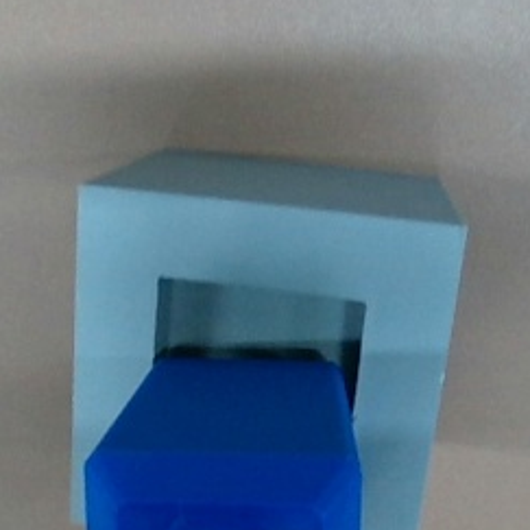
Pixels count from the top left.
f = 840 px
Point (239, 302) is 6.8 centimeters above the work surface.
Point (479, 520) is 0.0 centimeters above the work surface.
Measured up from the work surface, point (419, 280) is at 7.5 centimeters.
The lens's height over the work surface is 27.1 centimeters.
